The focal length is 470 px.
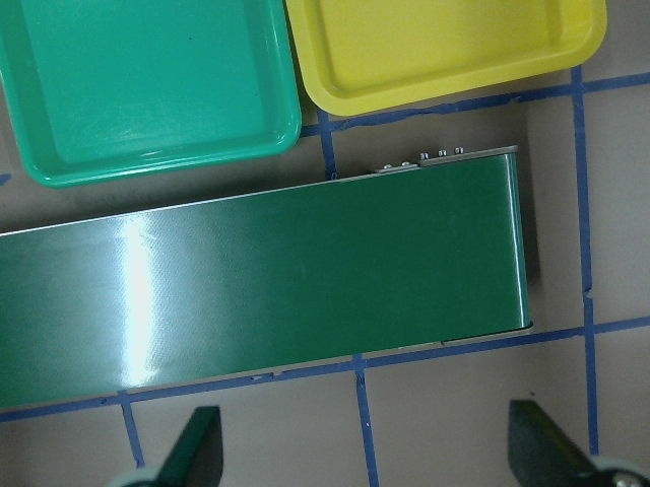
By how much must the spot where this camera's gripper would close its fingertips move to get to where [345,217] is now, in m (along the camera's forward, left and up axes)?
(0.223, -0.003, 0.079)

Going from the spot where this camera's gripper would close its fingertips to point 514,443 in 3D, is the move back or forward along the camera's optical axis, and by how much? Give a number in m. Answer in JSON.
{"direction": "back", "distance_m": 0.019}

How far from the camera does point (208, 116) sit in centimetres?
43.5

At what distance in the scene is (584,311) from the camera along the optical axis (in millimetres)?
475

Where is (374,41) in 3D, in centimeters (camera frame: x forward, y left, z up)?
(42.4, -4.2, 18.2)

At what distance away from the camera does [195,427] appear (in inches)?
5.10

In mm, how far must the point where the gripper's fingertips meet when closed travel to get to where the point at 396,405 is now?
353

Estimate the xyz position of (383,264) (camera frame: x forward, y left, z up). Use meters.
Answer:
(0.391, -0.046, -0.017)

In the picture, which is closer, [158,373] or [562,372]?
[158,373]

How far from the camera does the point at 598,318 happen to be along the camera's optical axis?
477 mm

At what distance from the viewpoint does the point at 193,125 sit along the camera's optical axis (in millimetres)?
437

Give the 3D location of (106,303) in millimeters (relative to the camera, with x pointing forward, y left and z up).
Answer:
(395, 185, -50)

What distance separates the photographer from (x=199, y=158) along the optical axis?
41.9 cm

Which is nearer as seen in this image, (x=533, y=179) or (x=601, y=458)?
(x=533, y=179)

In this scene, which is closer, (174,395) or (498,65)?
(498,65)

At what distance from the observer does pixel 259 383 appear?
48.3 cm

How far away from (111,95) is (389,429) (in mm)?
427

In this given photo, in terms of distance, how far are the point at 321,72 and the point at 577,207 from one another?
0.28 meters

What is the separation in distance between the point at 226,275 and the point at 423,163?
7.24 inches

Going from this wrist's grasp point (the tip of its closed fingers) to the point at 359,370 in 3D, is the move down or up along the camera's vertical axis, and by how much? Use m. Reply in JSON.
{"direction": "down", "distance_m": 0.072}

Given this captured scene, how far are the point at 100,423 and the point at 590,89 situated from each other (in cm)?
58.5

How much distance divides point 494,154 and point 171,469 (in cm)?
33.8

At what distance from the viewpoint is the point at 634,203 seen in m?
0.46

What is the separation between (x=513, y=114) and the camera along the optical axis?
0.44 meters

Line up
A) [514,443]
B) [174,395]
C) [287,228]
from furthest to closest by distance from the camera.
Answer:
[174,395] > [287,228] > [514,443]

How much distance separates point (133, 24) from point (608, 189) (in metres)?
0.47

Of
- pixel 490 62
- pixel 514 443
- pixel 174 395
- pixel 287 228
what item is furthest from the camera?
pixel 174 395
